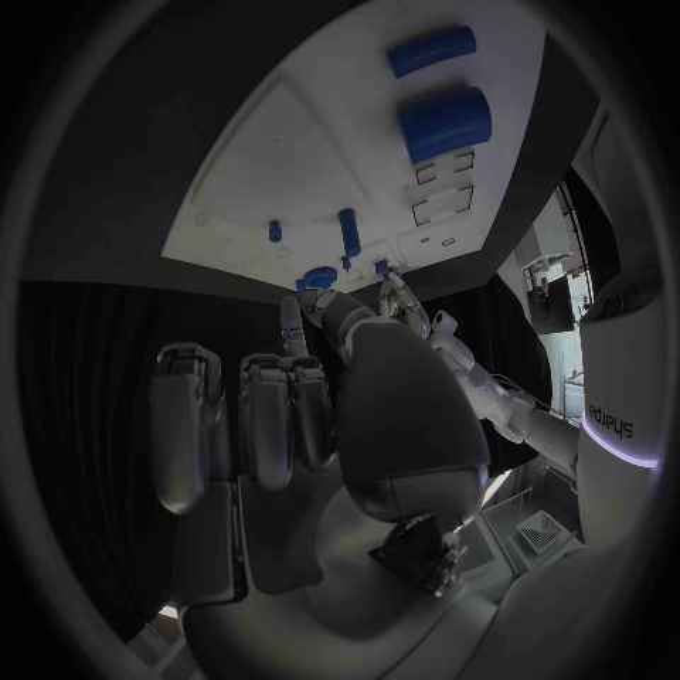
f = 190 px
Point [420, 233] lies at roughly 240 mm from the camera.
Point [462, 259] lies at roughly 370 mm from the camera.
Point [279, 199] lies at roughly 143 mm from the camera.
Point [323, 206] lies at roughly 163 mm from the camera.
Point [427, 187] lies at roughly 148 mm from the camera.
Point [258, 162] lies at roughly 104 mm from the camera.
